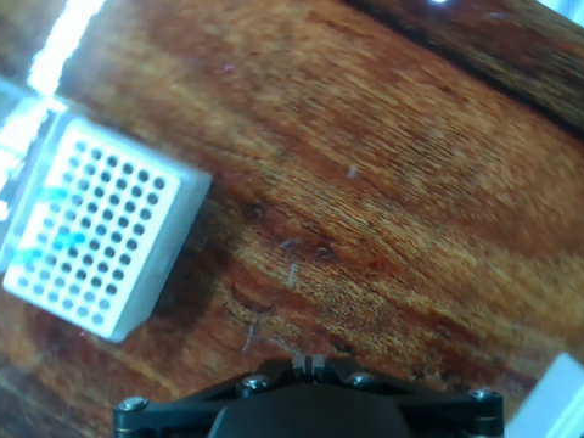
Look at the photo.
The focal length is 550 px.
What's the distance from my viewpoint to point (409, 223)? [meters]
0.381 m
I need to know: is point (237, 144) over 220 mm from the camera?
yes
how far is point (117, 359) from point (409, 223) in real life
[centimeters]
23.5 cm
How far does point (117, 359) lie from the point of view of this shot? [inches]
16.3 in
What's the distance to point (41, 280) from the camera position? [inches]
14.0 in
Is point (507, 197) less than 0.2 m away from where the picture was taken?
no
